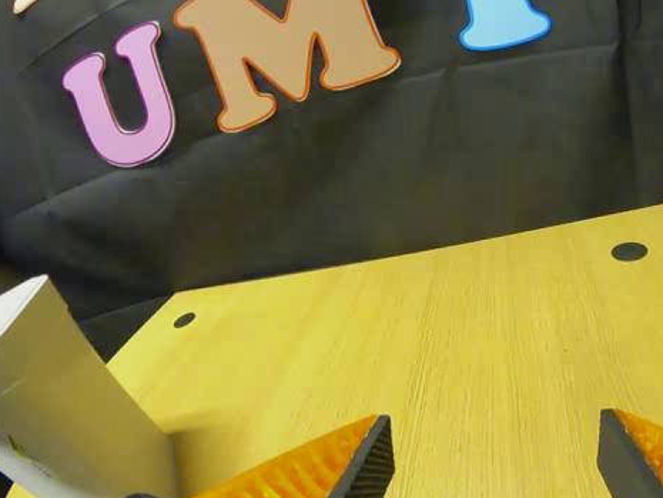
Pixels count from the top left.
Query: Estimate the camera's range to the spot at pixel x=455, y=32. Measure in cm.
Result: 72.4
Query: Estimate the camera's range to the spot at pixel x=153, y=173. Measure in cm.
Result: 95.9
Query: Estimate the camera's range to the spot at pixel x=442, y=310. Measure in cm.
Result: 63.5
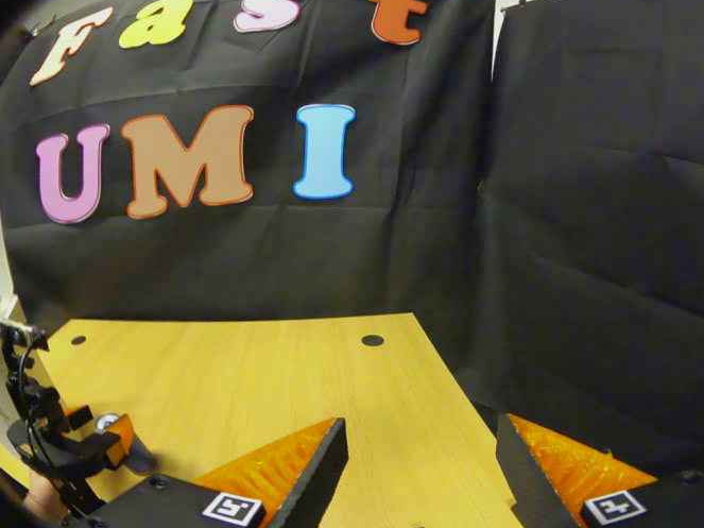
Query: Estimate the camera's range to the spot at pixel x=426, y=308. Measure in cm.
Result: 114.0
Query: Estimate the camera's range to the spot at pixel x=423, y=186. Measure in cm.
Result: 102.6
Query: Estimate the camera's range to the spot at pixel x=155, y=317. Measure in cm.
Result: 93.1
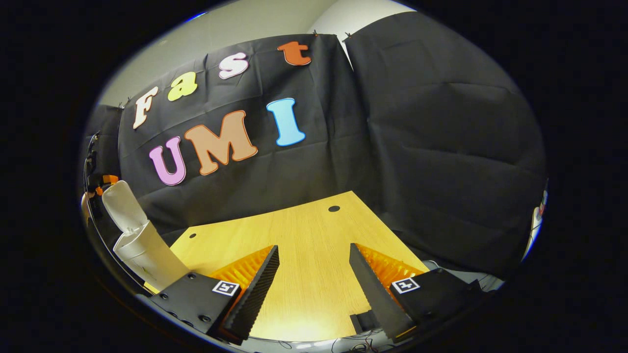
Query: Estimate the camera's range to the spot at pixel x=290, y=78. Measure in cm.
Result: 72.4
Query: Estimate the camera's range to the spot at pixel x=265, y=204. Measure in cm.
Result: 91.8
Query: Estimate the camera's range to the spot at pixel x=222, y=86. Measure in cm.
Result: 65.1
